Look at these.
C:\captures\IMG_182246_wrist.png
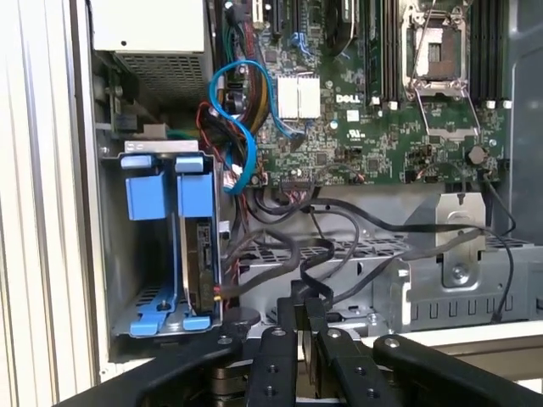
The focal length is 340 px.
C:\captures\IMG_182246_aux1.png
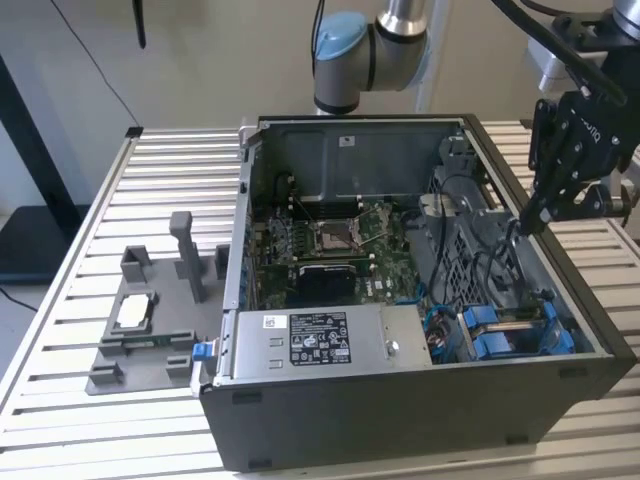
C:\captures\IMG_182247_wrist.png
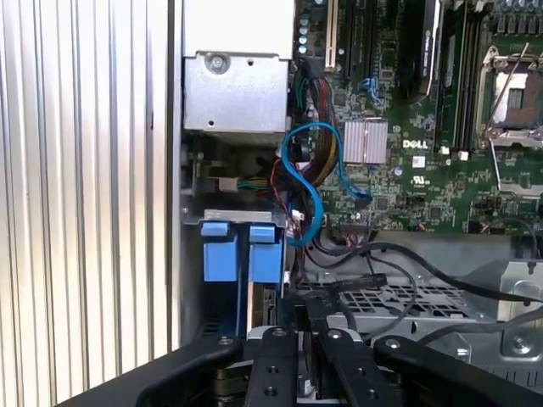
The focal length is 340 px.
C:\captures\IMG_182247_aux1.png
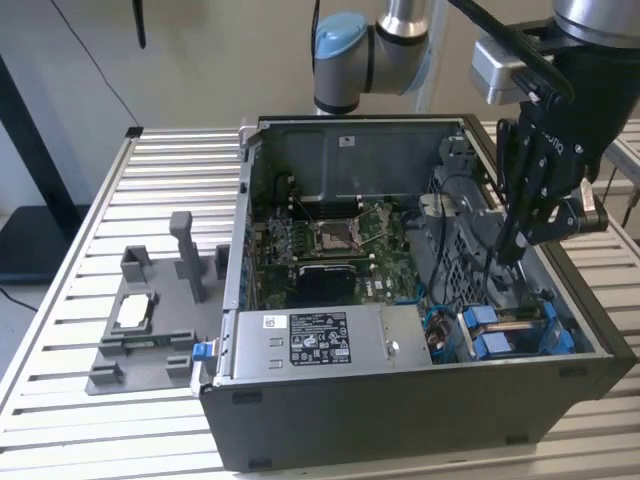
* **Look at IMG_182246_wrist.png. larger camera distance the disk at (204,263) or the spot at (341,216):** spot at (341,216)
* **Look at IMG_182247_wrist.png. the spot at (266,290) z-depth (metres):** 0.228
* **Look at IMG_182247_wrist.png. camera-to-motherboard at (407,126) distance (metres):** 0.344
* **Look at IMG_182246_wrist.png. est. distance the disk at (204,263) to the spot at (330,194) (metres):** 0.196
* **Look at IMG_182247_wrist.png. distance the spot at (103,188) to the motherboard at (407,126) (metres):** 0.337
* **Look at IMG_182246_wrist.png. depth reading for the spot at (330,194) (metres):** 0.372
